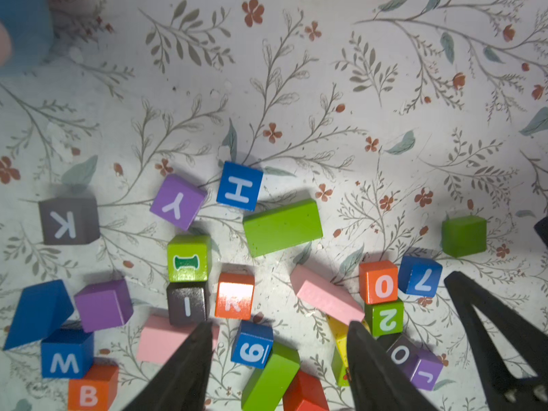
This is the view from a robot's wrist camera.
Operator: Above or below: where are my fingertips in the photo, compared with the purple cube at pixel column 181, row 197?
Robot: below
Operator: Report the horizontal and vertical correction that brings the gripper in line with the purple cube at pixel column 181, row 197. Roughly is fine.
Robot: 77 millimetres left; 15 millimetres up
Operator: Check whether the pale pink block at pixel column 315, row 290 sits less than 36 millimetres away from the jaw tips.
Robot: no
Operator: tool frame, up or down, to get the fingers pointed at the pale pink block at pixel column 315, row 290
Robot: down
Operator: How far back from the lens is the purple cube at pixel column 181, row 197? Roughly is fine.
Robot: 171 millimetres
